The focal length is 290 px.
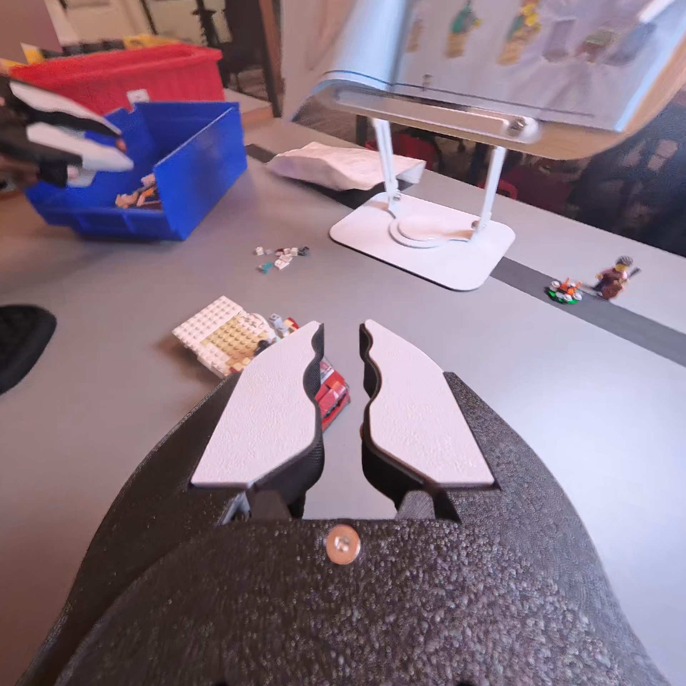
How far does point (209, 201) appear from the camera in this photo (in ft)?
1.551

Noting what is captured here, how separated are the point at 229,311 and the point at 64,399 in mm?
171

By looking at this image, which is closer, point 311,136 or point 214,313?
point 214,313

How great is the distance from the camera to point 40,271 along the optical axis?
1.303 ft

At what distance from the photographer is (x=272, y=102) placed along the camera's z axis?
112.78 inches

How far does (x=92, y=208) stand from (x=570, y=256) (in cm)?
63.9

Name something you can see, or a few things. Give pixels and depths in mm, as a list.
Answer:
- red bin (122, 74): 616 mm
- white bag (333, 163): 458 mm
- small campfire build (566, 289): 323 mm
- minifigure (614, 277): 311 mm

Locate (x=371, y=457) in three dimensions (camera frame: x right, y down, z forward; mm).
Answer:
(7, 28, 71)

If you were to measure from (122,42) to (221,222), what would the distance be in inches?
31.96

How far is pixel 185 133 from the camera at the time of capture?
0.558 m

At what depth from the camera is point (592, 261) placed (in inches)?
14.28

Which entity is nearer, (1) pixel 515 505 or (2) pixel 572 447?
(1) pixel 515 505

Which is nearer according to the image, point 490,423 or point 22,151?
point 490,423

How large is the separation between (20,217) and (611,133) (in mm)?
801

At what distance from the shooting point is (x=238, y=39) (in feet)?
9.553

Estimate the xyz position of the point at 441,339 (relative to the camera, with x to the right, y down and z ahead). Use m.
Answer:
(0.101, -0.003, 0.296)

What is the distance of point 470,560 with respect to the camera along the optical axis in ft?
0.156

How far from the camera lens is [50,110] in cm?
31.4
